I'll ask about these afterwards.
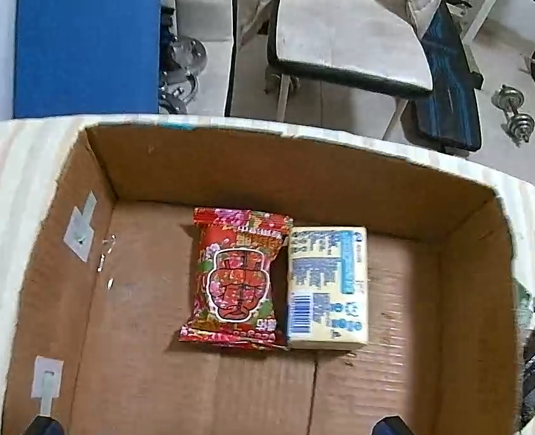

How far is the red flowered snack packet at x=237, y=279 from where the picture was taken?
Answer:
303 mm, roughly.
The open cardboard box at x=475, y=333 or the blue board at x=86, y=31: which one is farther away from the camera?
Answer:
Probably the blue board.
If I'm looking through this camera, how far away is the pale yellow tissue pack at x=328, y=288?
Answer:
About 291 mm.
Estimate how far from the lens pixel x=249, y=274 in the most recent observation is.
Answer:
304 mm from the camera.
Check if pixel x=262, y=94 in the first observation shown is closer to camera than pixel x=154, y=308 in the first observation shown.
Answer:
no
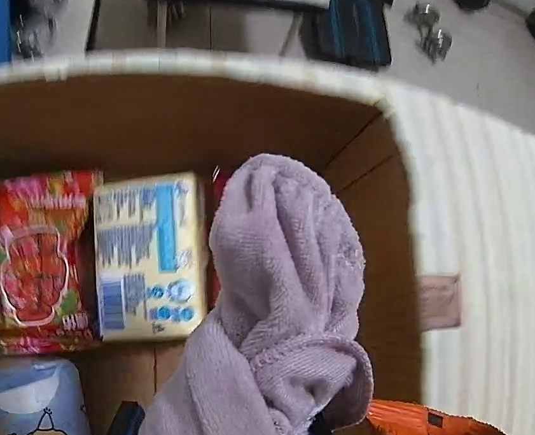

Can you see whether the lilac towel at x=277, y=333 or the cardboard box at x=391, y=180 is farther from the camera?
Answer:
I think the cardboard box.
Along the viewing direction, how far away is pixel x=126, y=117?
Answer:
Roughly 215 mm from the viewpoint.
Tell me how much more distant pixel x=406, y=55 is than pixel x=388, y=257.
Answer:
1209 mm behind.
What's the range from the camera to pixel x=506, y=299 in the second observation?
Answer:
That's 359 mm.
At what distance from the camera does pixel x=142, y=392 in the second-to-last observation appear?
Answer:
I'd say 280 mm.
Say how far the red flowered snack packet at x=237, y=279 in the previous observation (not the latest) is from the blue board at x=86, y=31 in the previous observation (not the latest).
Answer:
About 660 mm.
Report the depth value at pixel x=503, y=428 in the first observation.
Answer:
Its depth is about 210 mm.
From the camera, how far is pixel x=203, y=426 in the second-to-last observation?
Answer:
275 mm from the camera.
